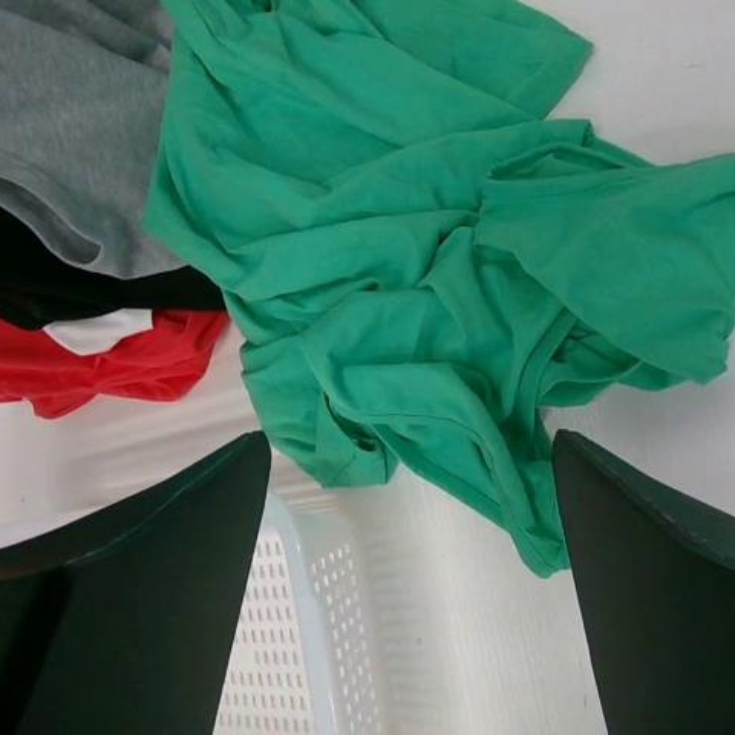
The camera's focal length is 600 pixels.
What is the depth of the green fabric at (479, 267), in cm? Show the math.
Actual size ≈ 37.0 cm
Endpoints: (162, 135), (723, 369)
Size in the image = √((723 − 162)² + (369 − 135)²) = 608 px
Distance = focal length × actual size ÷ size in the image = 600 × 37.0 ÷ 608 = 36.5 cm
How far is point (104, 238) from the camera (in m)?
0.400
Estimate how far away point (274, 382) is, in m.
0.395
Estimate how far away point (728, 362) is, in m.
0.310
